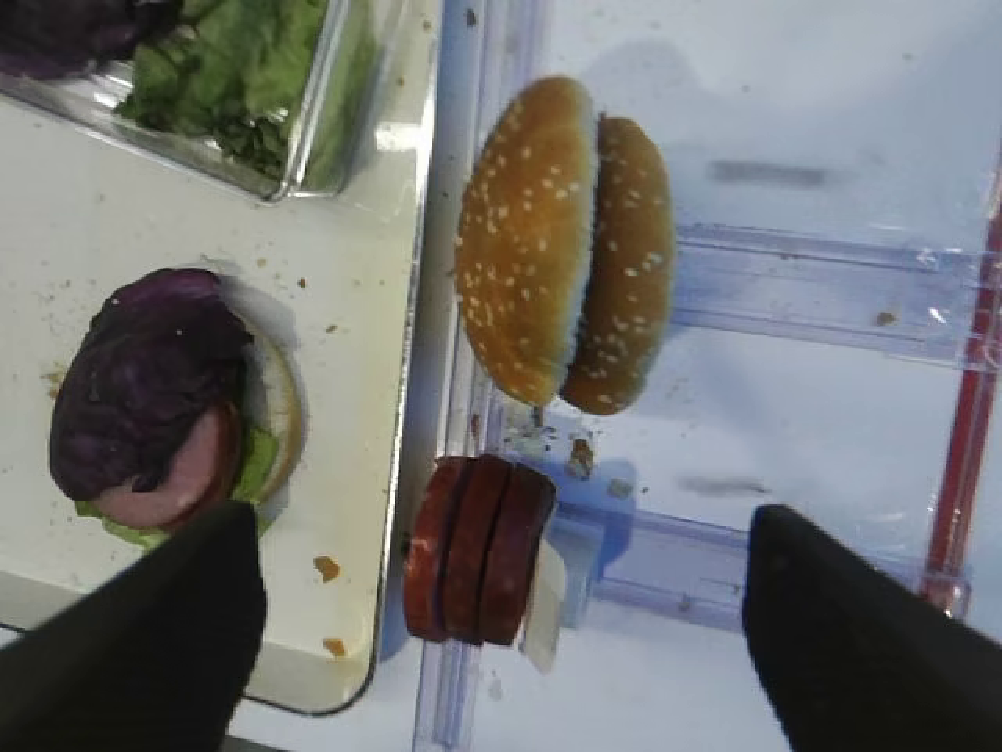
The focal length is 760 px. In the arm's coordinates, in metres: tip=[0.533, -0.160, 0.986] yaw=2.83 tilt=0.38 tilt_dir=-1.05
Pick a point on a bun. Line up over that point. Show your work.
Bun: at (523, 242)
Spot straight below the gripper: (605, 425)
Gap right in the picture ~ -0.018 m
Gap up in the picture ~ 0.051 m
Picture right, in the arm's axes = (cos(yaw), sin(yaw)) = (cos(2.83), sin(2.83)) = (-0.952, 0.307)
Picture up, in the arm's axes = (-sin(yaw), cos(yaw)) = (-0.307, -0.952)
Move = gap right * picture right + gap up * picture up = -0.018 * (-0.952, 0.307) + 0.051 * (-0.307, -0.952) = (0.001, -0.054) m
Target = tip + move = (0.533, -0.160) + (0.001, -0.054) = (0.534, -0.214) m
Distance to move = sqrt(0.001**2 + (-0.054)**2) = 0.054 m
Lined up already (within 0.02 m)? 0.054 >= 0.02, so no
